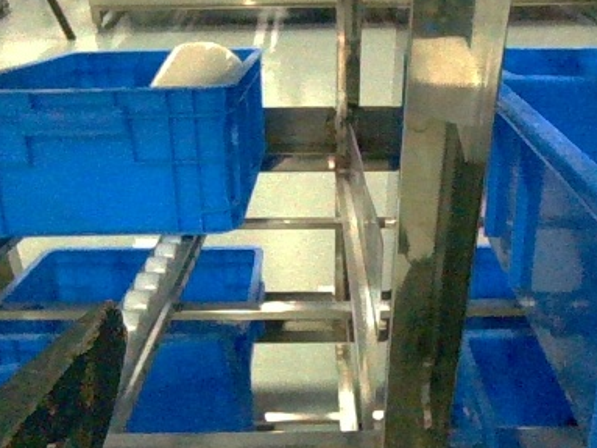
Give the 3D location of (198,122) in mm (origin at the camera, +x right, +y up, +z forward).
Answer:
(-101, 104, 646)

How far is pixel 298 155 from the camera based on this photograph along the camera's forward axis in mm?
1051

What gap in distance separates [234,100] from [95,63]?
1.458 ft

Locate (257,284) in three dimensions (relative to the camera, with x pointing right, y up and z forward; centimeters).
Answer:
(-7.6, -11.6, 123.2)

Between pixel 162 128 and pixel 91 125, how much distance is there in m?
0.07

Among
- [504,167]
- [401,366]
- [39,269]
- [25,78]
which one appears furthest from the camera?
[39,269]

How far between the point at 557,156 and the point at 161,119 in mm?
397

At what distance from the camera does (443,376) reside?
13.05 inches

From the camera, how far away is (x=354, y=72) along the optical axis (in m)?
1.00

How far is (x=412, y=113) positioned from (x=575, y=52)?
0.90 metres

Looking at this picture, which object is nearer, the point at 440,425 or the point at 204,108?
the point at 440,425

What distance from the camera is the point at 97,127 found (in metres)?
0.65

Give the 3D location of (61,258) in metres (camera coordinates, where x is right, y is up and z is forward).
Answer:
(-0.470, -0.067, 1.294)

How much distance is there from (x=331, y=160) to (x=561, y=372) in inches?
26.07

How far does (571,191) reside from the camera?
36.1 centimetres

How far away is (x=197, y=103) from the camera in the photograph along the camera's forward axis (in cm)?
63.7

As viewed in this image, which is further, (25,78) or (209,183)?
(25,78)

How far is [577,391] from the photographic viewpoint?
39.5cm

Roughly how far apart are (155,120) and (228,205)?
4.63 inches

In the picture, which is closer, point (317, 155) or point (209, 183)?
point (209, 183)

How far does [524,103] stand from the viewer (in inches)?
20.63

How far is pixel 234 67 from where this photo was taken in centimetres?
87.7

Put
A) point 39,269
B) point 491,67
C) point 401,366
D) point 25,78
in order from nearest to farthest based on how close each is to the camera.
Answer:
point 491,67
point 401,366
point 25,78
point 39,269
